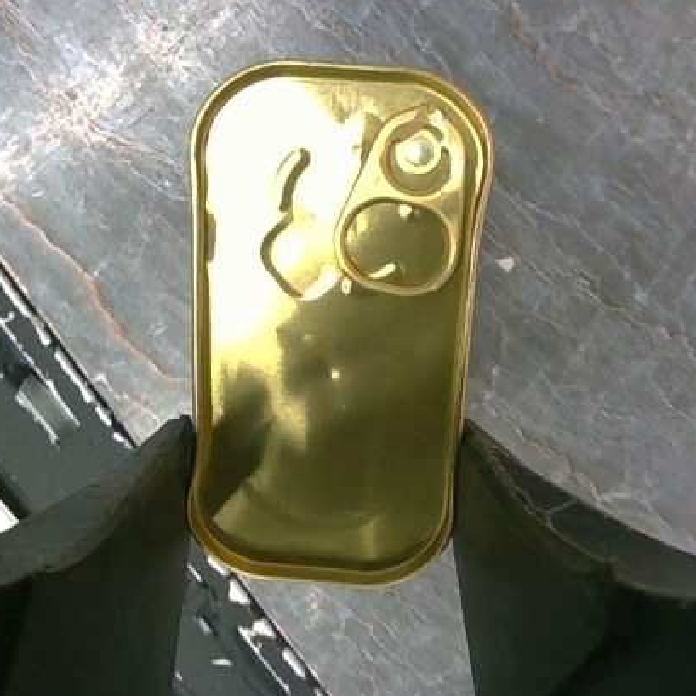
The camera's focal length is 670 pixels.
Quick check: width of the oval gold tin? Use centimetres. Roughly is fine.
5
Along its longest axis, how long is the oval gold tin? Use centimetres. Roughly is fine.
9
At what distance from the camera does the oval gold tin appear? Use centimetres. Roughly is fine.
12
